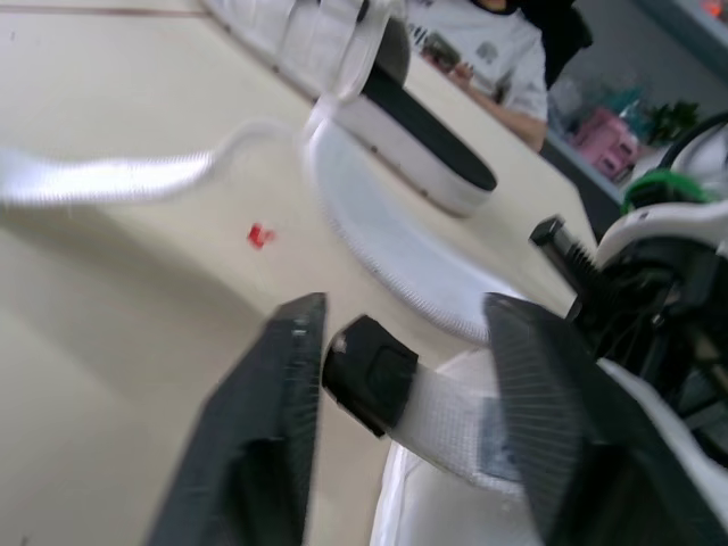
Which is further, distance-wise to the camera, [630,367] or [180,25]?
[180,25]

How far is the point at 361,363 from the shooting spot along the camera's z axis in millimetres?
88

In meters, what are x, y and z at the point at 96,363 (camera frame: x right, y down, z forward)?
(-0.071, 0.023, 0.117)

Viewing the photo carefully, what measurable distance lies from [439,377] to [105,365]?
0.09 metres

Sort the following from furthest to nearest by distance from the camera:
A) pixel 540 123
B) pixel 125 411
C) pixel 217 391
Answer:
pixel 540 123 → pixel 125 411 → pixel 217 391

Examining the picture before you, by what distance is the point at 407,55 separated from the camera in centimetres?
33.7

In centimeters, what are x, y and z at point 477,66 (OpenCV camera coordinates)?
(25.8, -48.2, 103.0)

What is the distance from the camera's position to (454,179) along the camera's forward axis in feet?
0.97

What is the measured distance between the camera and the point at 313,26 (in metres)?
0.28

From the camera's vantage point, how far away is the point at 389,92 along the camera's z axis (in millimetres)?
324

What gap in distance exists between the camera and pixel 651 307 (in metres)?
0.17

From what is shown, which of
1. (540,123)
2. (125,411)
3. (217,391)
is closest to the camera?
(217,391)

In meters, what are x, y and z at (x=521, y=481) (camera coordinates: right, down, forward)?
(0.026, 0.035, 0.075)

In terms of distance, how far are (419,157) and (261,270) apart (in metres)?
0.16

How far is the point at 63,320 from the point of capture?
0.391 ft

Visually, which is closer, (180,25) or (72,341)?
(72,341)

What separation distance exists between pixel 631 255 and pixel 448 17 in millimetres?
1016

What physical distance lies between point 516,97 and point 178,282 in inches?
43.15

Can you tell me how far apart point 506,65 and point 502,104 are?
0.282ft

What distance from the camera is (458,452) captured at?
89 millimetres

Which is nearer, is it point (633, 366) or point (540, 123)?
point (633, 366)

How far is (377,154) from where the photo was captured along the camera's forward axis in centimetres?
30.5

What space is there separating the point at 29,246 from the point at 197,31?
0.21 metres
